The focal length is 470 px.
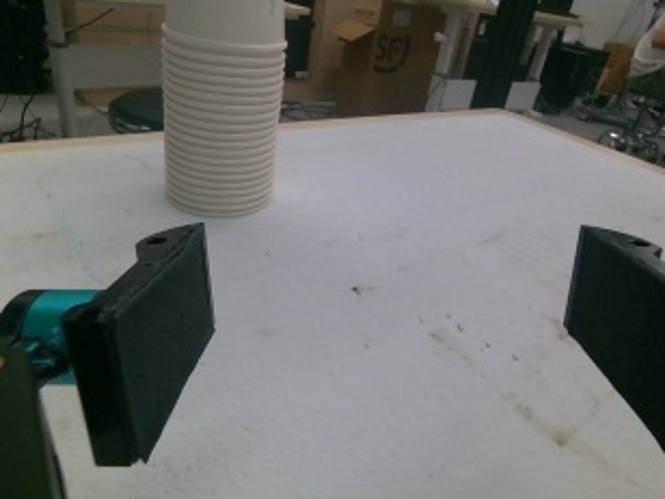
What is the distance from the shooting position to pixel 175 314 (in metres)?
0.086

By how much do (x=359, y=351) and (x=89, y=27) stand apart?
179.1cm

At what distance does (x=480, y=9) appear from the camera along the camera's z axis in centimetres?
198.1

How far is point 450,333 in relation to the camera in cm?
23.6

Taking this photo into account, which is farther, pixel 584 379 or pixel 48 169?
pixel 48 169

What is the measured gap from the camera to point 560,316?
0.860ft

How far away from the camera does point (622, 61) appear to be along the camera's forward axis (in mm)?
4266

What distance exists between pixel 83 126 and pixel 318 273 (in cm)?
216.2

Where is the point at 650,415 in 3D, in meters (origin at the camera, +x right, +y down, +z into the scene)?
(0.054, 0.028, 0.077)

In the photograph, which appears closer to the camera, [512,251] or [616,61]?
[512,251]

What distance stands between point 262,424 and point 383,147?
1.140ft

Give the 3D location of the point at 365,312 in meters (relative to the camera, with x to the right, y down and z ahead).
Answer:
(0.017, 0.032, 0.241)

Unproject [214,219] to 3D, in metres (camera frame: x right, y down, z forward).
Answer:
(-0.075, -0.019, 0.300)

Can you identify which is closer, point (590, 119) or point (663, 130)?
point (663, 130)

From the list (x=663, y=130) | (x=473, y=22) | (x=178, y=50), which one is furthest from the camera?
(x=663, y=130)

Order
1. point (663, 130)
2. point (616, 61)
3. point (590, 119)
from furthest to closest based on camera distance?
point (616, 61)
point (590, 119)
point (663, 130)

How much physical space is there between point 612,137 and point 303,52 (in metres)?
2.100

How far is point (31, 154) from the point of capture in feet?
1.126

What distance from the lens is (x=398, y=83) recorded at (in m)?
2.619

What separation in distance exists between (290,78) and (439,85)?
3.203 feet

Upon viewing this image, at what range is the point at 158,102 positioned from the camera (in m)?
1.173

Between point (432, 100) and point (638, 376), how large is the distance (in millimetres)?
2385

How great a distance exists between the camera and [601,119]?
11.983 ft
